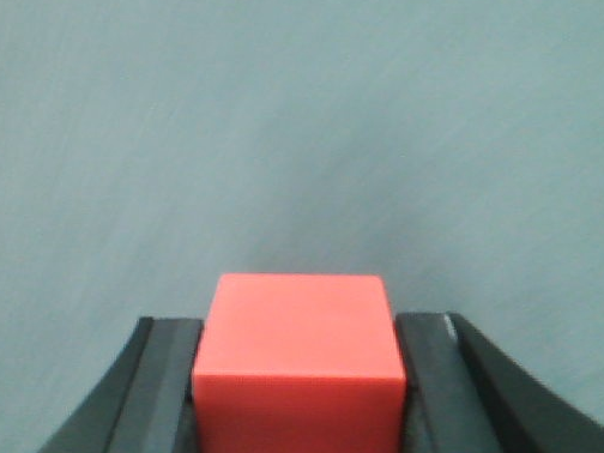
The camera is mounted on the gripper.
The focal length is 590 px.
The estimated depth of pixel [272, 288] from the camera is 11 cm.
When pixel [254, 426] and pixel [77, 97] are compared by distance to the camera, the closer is pixel [254, 426].
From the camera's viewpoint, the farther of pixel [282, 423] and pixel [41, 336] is pixel [41, 336].
